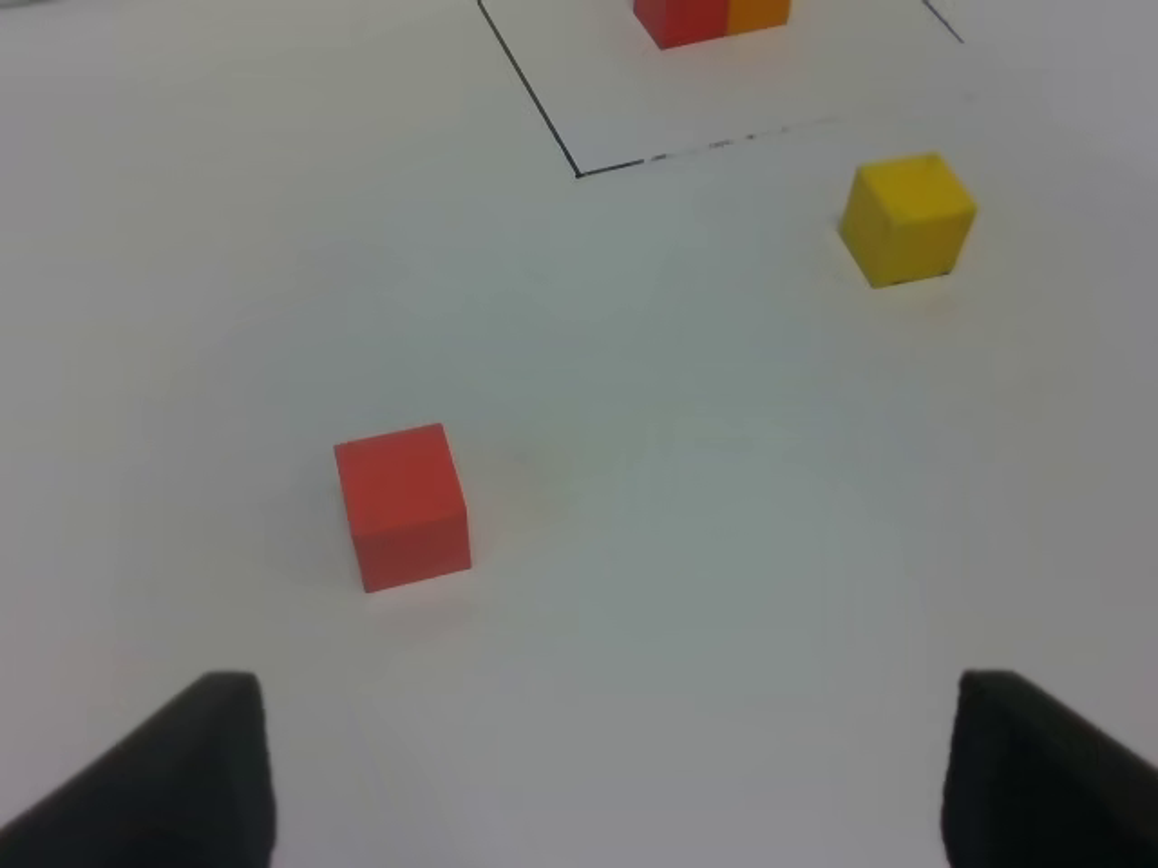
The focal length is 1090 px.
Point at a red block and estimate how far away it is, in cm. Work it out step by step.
Pixel: (400, 480)
Edges: (388, 435), (422, 579)
Size in the image = √((422 − 388)² + (579 − 435)²) = 148 px
Real size ≈ 5.4 cm
Distance = focal length × real size ÷ size in the image = 1090 × 5.4 ÷ 148 = 39.8 cm
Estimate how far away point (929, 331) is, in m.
0.489
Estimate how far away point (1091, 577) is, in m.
0.416
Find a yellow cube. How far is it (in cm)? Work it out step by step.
Pixel: (911, 212)
Edges: (842, 231), (976, 207)
Size in the image = √((976 − 842)² + (231 − 207)²) = 136 px
Real size ≈ 6.2 cm
Distance = focal length × real size ÷ size in the image = 1090 × 6.2 ÷ 136 = 49.7 cm
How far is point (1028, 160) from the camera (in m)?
0.561
